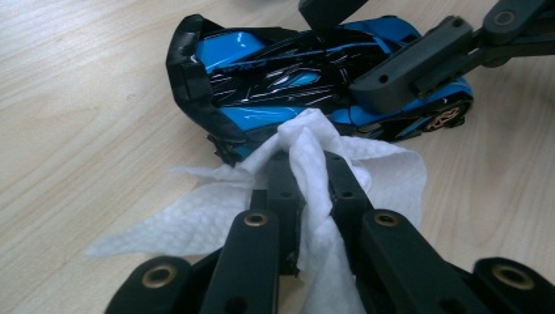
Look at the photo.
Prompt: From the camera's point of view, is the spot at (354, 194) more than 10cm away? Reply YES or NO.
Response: NO

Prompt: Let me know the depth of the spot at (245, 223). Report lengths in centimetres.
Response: 6.6cm

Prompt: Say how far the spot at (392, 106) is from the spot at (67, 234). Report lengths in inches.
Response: 4.9in

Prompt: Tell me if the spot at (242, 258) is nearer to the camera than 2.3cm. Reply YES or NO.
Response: NO

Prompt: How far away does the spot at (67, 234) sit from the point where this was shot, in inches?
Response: 3.9in

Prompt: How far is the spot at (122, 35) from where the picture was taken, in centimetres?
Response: 15.4cm

